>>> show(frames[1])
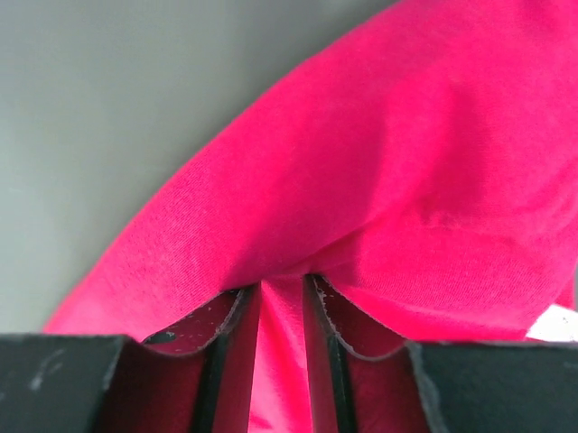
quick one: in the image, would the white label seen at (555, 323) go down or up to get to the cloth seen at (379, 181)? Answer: up
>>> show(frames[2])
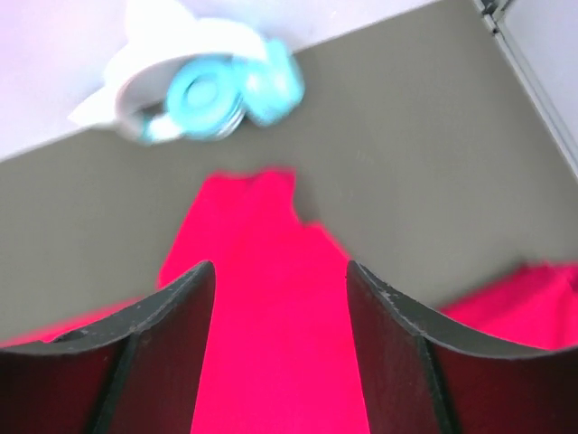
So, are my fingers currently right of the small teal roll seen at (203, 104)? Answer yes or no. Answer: yes
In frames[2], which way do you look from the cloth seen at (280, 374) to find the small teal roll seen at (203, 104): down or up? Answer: up
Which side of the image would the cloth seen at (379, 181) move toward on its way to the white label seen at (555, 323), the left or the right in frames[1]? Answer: right
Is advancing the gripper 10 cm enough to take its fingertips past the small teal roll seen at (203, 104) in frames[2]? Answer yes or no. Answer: no
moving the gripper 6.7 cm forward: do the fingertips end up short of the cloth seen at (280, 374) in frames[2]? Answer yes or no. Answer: no
